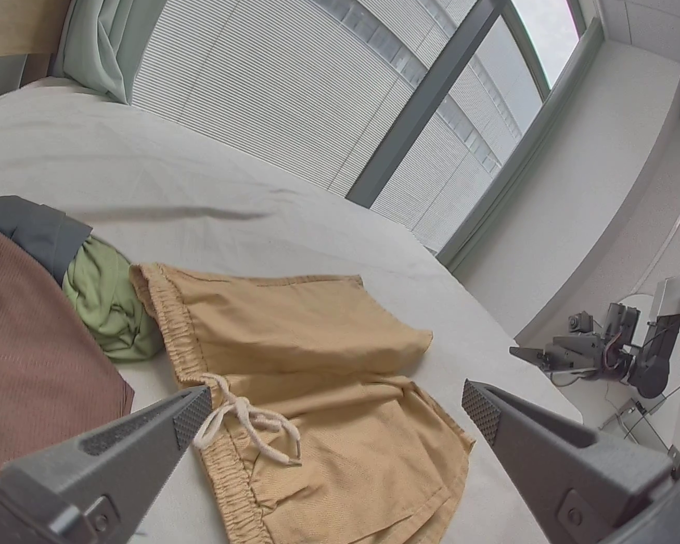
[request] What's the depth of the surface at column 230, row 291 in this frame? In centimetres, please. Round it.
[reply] 33
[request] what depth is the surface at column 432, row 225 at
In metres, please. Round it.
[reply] 1.95
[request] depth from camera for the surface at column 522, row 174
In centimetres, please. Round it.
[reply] 179
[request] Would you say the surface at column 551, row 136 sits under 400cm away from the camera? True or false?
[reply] True.
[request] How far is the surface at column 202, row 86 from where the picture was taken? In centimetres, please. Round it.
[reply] 84
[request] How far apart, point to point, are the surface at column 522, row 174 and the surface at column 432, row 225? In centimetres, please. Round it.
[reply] 85
